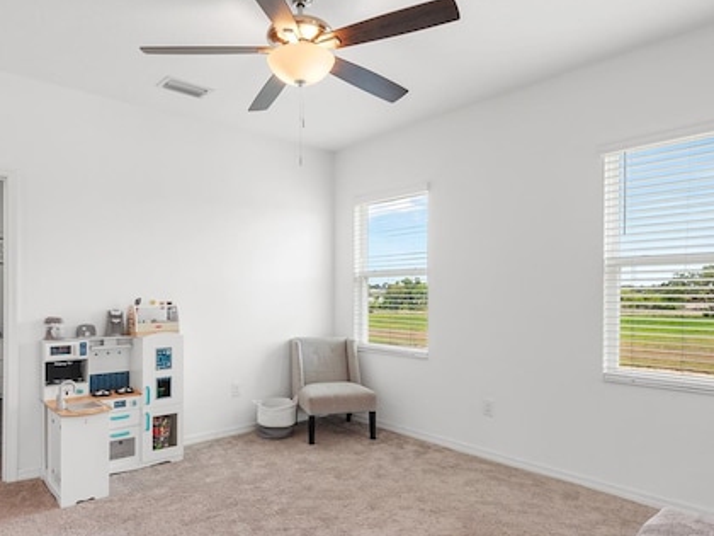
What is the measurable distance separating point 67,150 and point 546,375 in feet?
12.4

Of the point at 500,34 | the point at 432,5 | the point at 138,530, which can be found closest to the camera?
the point at 432,5

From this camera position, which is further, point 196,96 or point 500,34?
point 196,96

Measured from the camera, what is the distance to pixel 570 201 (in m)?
3.68

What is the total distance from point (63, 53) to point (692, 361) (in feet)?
13.8

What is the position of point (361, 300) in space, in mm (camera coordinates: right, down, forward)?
(23, 325, 5165)

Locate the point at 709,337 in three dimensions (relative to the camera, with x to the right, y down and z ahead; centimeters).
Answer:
(199, 40, 317)

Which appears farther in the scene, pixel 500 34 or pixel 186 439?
pixel 186 439

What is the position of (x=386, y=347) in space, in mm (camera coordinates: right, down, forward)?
(259, 748, 4860)

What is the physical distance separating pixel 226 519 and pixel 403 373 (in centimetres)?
224

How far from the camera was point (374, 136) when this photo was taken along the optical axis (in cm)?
497

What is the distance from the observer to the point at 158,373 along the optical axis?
375 centimetres

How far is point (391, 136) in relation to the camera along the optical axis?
15.9 feet

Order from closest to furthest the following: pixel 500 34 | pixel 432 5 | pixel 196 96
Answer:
pixel 432 5
pixel 500 34
pixel 196 96

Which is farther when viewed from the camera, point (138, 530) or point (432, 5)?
point (138, 530)

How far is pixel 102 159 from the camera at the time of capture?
3.79 metres

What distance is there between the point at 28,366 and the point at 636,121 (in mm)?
4261

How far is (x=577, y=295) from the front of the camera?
3622mm

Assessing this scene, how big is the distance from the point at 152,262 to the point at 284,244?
52.7 inches

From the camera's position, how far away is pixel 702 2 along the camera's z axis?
290 cm

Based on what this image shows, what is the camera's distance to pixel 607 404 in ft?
11.4

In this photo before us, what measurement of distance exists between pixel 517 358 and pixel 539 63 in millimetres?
2009

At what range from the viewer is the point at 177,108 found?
4.09 meters
